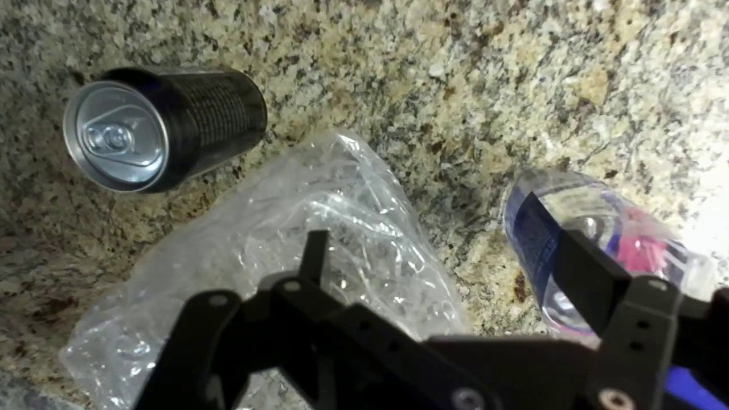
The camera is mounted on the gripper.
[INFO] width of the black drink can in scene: 6.3 cm
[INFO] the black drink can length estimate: 12.2 cm
